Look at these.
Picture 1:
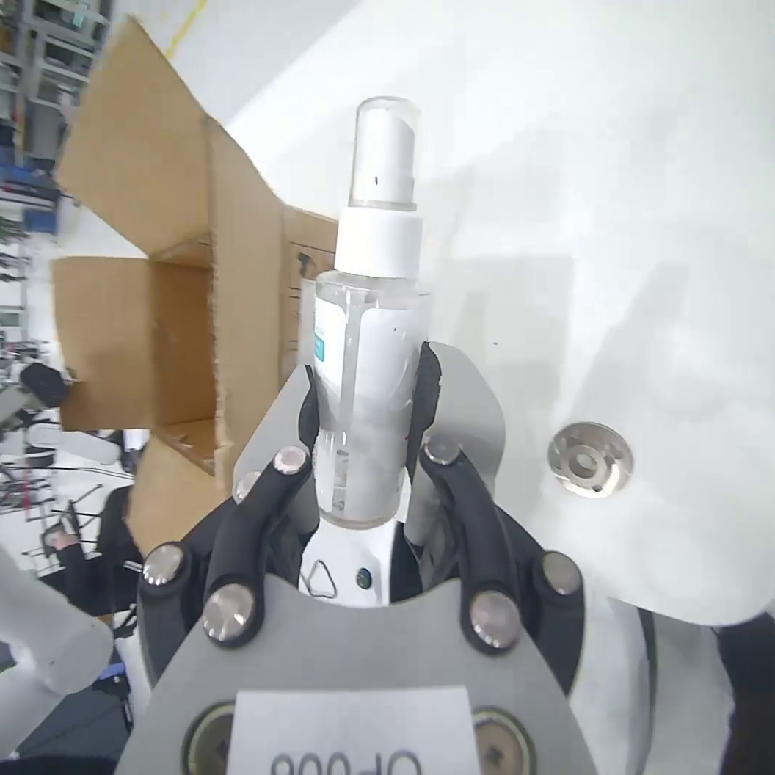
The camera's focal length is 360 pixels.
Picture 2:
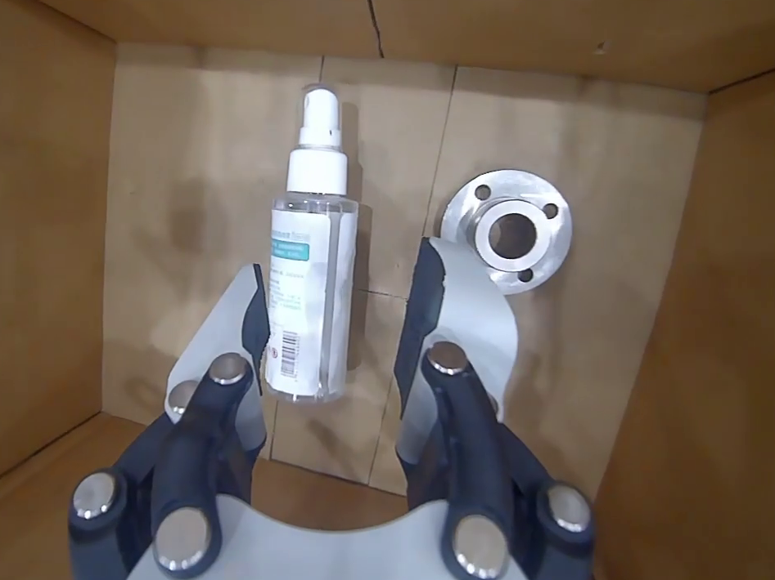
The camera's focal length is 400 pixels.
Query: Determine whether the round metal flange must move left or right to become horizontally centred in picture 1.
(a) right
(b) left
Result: (b)
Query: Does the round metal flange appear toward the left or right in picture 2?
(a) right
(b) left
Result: (a)
